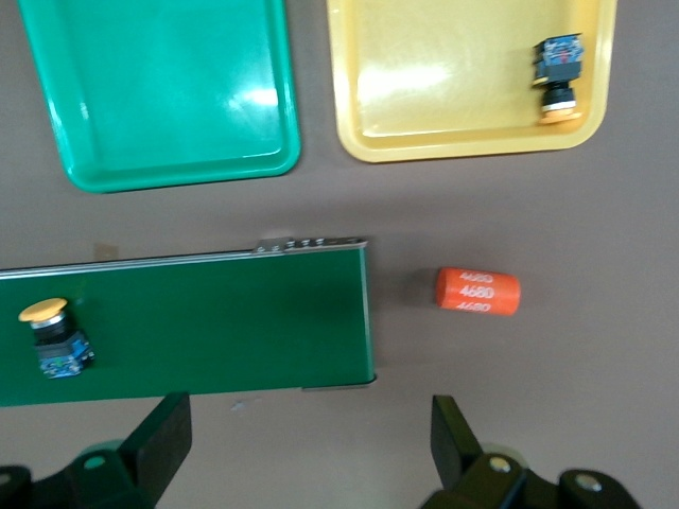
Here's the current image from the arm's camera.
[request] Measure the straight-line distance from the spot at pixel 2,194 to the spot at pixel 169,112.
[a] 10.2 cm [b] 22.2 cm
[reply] [b]
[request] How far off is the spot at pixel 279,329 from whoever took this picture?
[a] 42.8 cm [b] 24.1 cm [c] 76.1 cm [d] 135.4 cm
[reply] [a]
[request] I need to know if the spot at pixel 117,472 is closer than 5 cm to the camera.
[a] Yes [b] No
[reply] [b]
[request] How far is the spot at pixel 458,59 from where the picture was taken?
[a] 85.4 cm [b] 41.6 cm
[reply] [b]
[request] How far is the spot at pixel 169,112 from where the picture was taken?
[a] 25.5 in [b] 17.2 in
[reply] [b]
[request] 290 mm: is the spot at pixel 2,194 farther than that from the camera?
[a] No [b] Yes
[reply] [b]
